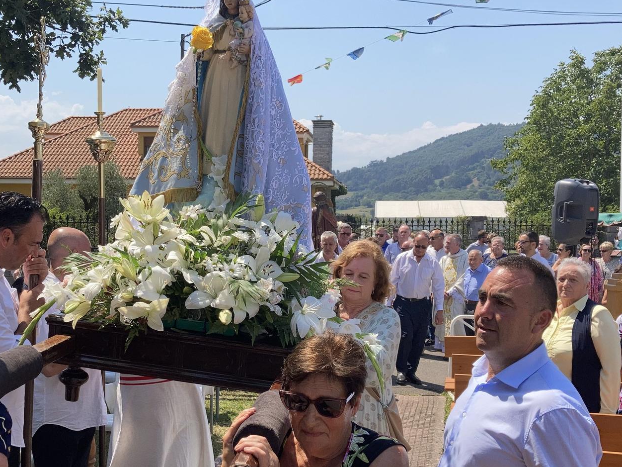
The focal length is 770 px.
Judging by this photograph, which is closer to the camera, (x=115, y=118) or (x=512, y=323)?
(x=512, y=323)

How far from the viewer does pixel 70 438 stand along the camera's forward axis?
4357 mm

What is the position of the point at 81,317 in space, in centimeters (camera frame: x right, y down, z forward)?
(-80, 29, 260)

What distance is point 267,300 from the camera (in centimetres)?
250

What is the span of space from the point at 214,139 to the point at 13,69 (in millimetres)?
11717

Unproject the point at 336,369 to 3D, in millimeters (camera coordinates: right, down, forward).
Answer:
(70, 375, 2109)

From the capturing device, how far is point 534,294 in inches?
106

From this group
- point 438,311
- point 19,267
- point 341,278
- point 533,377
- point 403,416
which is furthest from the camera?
point 438,311

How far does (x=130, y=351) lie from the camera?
8.61 feet

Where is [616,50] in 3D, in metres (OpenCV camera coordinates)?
(21.35, -12.75, 57.28)

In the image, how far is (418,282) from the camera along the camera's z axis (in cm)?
1130

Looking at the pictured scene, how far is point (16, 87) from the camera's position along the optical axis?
588 inches

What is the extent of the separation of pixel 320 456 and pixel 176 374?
647 mm

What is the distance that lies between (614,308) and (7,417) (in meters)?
11.2

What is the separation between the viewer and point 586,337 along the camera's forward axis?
5101mm

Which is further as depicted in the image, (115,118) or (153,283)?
(115,118)

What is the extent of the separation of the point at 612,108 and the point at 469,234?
34419mm

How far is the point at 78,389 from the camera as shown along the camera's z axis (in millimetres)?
2961

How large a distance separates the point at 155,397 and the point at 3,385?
204 cm

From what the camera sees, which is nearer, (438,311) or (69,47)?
(438,311)

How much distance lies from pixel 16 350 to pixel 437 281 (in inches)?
384

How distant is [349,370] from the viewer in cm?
213

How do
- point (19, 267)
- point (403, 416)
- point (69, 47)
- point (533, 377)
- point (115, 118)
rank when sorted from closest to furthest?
point (533, 377), point (19, 267), point (403, 416), point (69, 47), point (115, 118)
